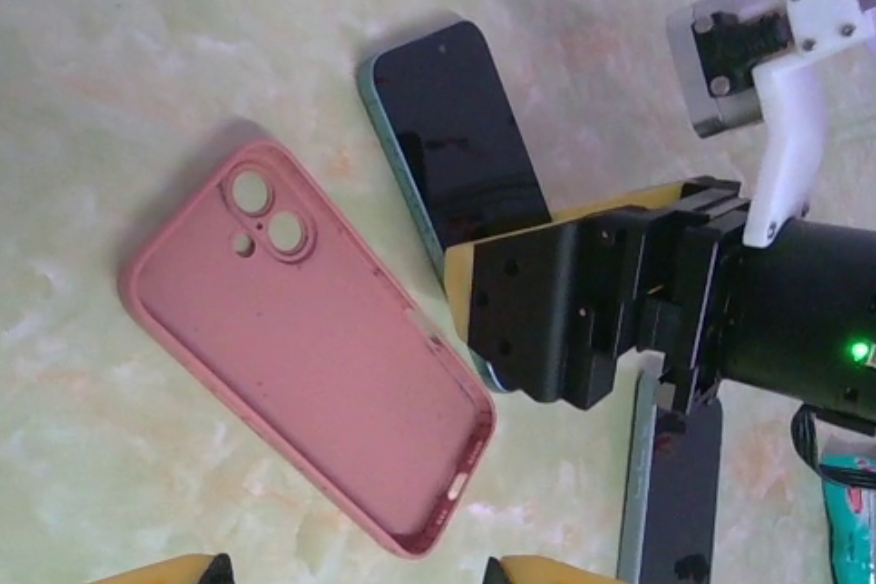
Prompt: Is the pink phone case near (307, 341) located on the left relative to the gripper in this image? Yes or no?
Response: Yes

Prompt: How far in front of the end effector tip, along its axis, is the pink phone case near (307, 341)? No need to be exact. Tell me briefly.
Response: Roughly 14 cm ahead of the tips.

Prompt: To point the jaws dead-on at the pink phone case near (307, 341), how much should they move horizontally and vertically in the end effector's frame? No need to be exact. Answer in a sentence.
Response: It's 2 cm left and 5 cm down.

